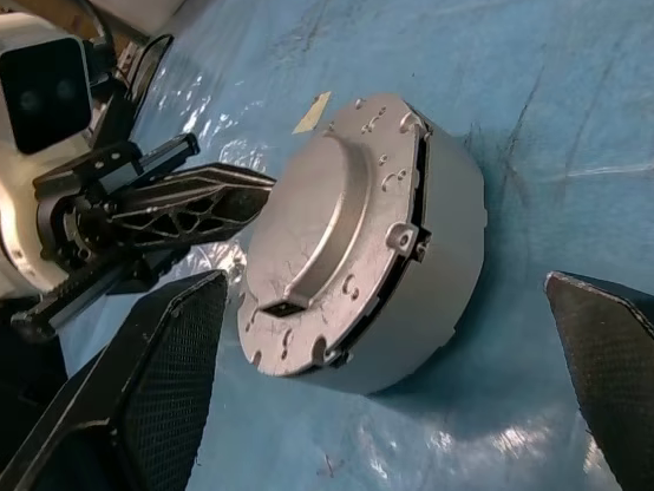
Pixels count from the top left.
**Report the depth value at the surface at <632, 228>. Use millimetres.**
106 millimetres, roughly.

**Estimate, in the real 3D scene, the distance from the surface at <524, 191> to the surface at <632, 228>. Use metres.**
That's roughly 0.032 metres.

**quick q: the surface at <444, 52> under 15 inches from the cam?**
Yes

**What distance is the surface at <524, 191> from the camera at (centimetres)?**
13.2 centimetres.

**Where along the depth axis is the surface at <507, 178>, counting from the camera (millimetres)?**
The surface at <507, 178> sits about 139 millimetres away.

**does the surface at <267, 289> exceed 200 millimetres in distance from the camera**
No

